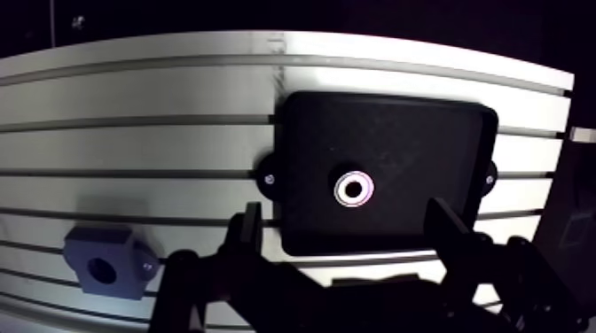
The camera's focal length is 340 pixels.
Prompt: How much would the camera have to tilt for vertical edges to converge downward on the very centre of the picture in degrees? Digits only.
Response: 22

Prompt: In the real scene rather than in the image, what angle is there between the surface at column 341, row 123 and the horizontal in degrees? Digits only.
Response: 1

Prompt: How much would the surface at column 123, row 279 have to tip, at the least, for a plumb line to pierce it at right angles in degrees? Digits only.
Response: 1

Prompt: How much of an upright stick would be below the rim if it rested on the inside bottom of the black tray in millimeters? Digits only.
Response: 13

